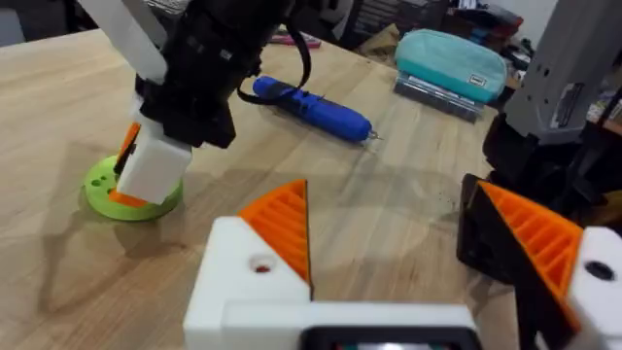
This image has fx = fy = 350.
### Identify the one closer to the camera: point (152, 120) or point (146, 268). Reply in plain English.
Looks like point (152, 120).

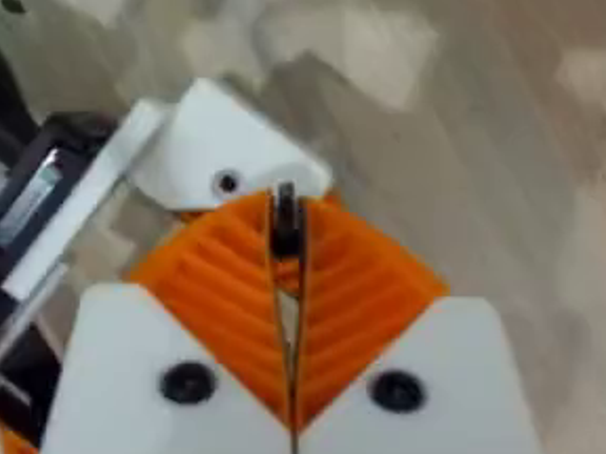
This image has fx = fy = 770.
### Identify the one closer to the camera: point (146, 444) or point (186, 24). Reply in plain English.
Looks like point (146, 444).

